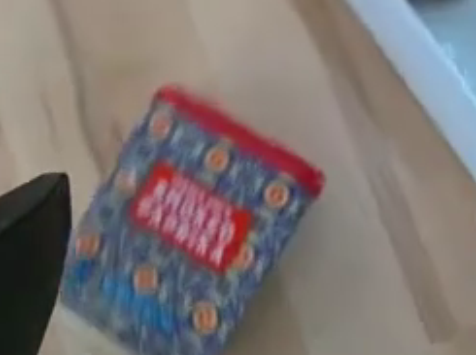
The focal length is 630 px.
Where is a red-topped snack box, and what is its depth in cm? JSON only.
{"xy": [185, 231], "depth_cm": 20.3}
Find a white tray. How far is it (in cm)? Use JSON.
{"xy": [410, 41], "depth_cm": 21.7}
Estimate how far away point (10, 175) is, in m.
0.253
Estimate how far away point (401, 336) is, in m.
0.235
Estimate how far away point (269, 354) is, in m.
0.235
